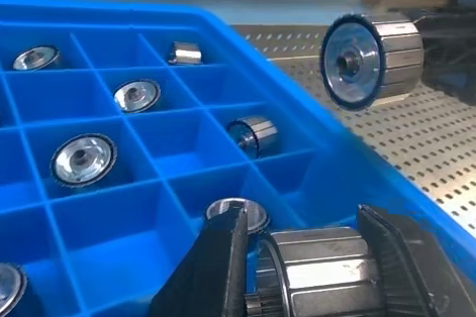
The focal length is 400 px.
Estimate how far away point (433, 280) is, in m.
0.065
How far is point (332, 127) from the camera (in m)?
0.242
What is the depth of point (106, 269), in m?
0.184
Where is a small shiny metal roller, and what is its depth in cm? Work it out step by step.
Position in the image: (84, 159)
Opposite edges: (52, 161), (114, 161)
Span in pixels = 114 - 52 = 62 px
True span ≈ 3.2 cm
Distance from the camera = focal length * true span / span in pixels = 400 * 3.2 / 62 = 20.6 cm
